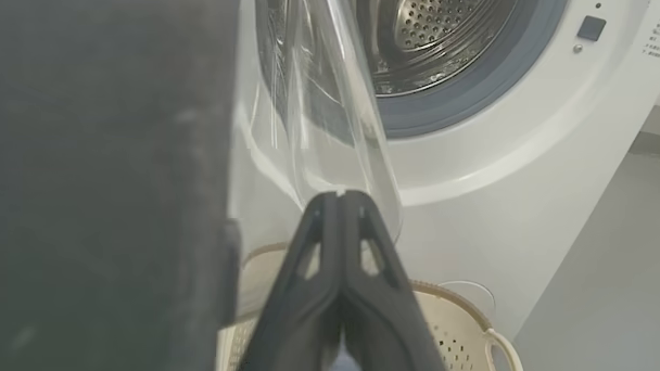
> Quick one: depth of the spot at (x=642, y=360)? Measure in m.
0.784 metres.
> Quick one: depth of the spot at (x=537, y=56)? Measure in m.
0.499 metres.
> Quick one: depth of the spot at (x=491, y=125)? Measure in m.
0.549 metres.
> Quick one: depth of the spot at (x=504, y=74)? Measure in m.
0.510 metres.
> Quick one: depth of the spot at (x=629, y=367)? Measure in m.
0.771 metres.
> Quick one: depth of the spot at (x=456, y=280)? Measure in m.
0.661 metres.
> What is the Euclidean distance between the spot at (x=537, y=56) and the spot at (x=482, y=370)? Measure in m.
0.331 metres.
